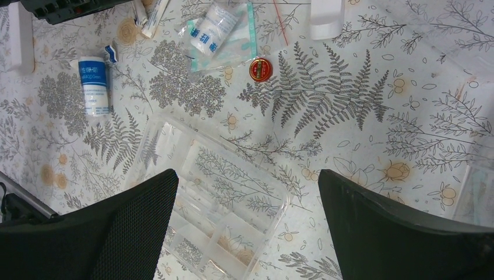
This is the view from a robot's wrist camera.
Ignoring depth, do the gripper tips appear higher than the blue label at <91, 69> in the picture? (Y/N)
N
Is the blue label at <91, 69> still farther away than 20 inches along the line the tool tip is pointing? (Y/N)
N
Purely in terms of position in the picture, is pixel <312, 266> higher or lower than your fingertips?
Lower
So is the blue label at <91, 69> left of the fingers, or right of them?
Left
